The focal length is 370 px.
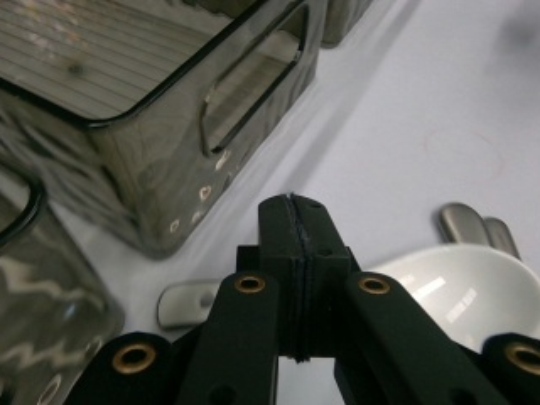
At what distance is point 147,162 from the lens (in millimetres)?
107

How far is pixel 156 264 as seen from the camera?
0.490ft

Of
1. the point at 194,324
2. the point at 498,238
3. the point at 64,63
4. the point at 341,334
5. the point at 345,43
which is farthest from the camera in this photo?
the point at 345,43

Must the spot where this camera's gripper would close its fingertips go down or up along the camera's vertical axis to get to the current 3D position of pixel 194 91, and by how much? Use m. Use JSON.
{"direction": "up", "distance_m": 0.040}

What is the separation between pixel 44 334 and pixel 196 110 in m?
0.077

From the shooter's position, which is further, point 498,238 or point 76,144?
point 498,238

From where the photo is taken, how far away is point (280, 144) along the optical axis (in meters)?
0.191

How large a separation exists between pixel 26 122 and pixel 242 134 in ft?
0.265

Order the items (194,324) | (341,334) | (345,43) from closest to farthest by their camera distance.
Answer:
(341,334)
(194,324)
(345,43)

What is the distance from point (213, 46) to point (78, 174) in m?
0.061

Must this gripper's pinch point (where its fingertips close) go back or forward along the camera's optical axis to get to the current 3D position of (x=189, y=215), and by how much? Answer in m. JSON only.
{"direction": "forward", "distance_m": 0.034}

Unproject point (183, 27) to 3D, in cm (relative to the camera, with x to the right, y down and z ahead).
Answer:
(-6.0, -12.1, 24.8)

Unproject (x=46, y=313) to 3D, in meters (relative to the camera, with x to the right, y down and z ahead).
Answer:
(-0.057, 0.028, 0.091)

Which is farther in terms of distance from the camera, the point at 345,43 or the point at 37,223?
the point at 345,43

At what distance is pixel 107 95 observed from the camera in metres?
0.207

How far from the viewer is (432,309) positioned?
13.8cm

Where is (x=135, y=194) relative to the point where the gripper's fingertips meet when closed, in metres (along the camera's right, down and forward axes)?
(-0.048, -0.009, 0.000)

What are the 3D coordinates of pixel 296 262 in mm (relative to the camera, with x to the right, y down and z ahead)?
(5, 12, 76)

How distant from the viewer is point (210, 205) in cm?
16.1

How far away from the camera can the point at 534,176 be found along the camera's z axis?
0.609 feet

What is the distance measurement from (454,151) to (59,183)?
186 millimetres

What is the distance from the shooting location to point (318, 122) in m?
0.201

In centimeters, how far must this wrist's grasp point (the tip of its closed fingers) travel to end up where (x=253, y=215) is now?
5.4

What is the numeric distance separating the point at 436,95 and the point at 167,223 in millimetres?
174

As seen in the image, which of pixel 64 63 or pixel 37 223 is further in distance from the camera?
pixel 64 63

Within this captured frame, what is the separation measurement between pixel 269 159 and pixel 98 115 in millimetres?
98

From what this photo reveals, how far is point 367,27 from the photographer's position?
257 millimetres
